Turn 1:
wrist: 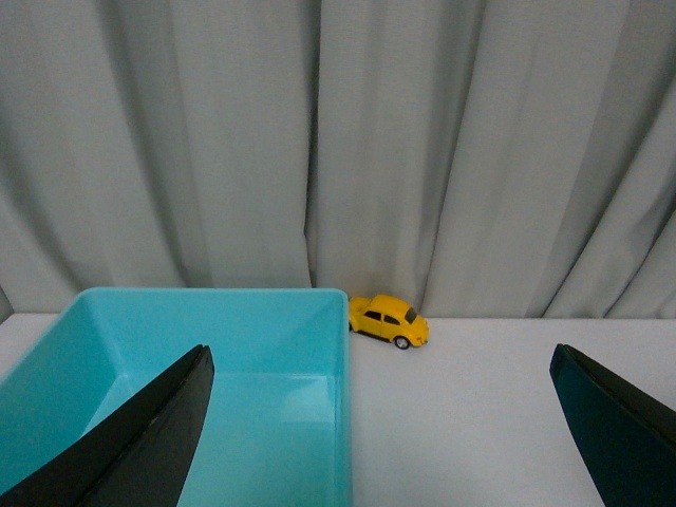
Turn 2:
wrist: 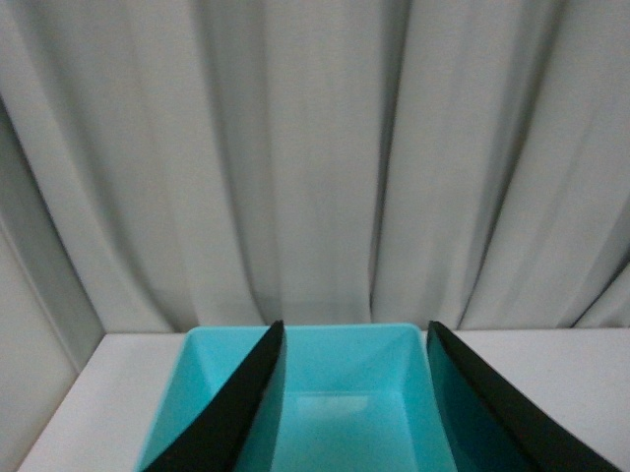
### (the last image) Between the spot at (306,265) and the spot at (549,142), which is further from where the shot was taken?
the spot at (306,265)

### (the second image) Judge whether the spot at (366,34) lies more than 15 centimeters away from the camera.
yep

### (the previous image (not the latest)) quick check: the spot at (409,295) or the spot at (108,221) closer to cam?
the spot at (108,221)

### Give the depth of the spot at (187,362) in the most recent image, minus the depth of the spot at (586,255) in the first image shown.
-6.6 centimeters

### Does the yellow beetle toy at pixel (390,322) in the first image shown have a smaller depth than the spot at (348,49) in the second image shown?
nope

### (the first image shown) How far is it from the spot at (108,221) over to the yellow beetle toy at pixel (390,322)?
31.0 centimeters

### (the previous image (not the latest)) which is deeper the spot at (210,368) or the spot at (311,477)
the spot at (311,477)

